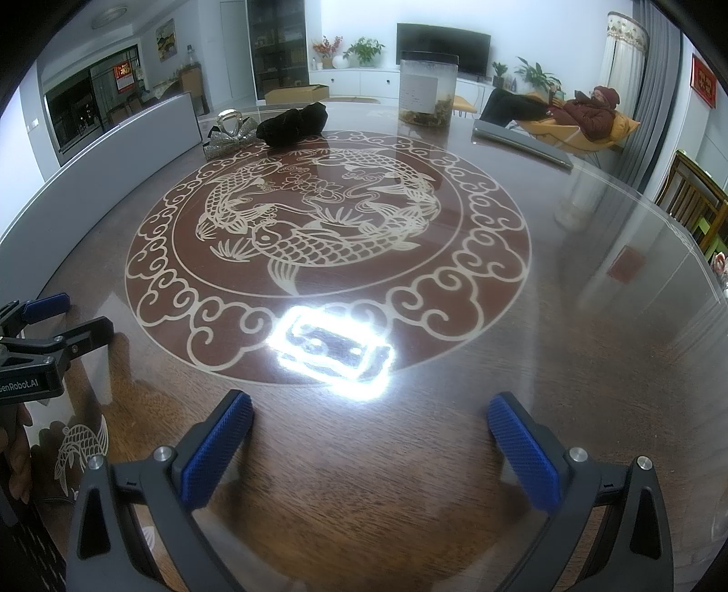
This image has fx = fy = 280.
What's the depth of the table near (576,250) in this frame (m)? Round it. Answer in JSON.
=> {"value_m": 0.18}
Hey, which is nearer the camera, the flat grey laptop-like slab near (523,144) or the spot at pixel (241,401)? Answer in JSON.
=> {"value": "spot at pixel (241,401)"}
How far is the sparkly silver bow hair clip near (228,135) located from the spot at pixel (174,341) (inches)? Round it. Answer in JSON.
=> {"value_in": 12}
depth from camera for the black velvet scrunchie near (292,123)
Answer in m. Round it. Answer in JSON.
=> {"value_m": 0.27}
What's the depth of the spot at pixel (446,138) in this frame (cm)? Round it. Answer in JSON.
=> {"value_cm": 31}
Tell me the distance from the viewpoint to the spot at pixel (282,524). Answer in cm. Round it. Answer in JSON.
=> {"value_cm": 8}
